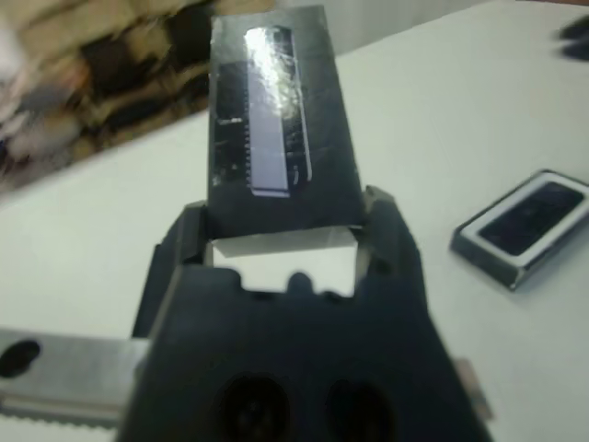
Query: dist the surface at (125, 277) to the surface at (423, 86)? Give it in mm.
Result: around 513mm
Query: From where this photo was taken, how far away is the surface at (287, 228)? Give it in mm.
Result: around 90mm
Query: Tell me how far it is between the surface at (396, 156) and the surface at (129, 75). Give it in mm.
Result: around 2365mm
